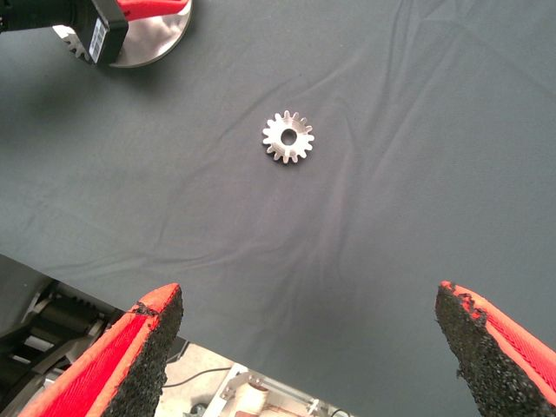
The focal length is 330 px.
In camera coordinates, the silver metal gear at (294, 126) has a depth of 32.5 cm.
